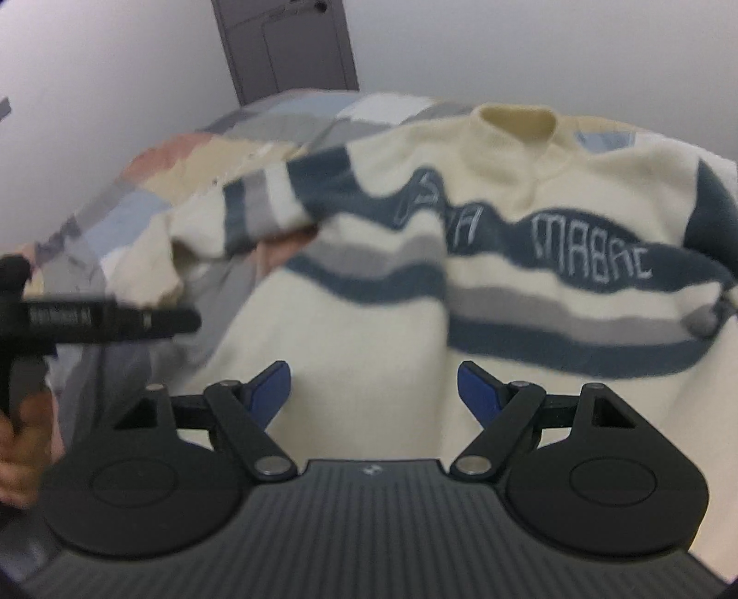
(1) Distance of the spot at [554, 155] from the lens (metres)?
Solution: Approximately 0.391 m.
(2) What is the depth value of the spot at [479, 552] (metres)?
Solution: The camera is 0.037 m from the spot at [479, 552].
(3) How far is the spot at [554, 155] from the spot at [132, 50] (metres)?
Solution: Approximately 1.834 m.
